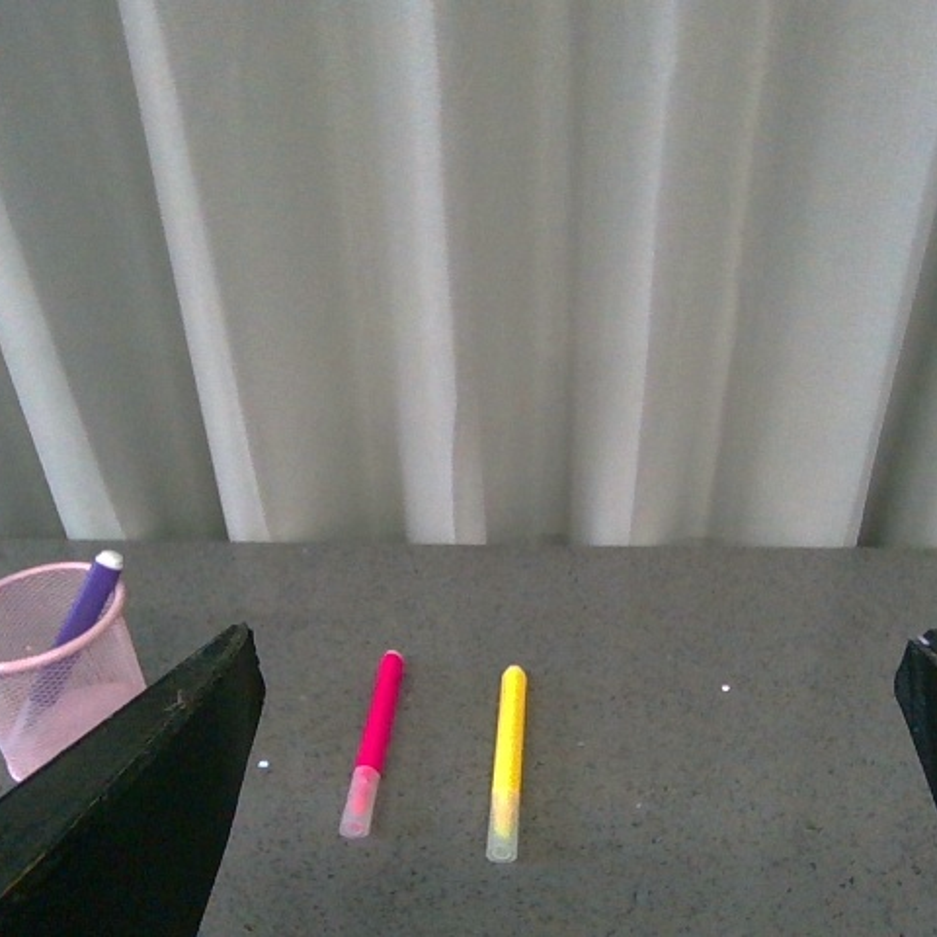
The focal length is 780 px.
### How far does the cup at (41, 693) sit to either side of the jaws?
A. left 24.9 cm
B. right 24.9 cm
A.

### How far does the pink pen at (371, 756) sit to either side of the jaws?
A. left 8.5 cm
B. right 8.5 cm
A.

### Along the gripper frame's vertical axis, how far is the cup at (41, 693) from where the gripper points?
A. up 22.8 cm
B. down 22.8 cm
B.

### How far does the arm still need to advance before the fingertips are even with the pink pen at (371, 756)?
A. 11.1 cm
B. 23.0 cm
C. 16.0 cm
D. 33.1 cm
B.

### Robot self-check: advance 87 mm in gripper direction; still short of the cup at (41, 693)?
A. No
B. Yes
B.

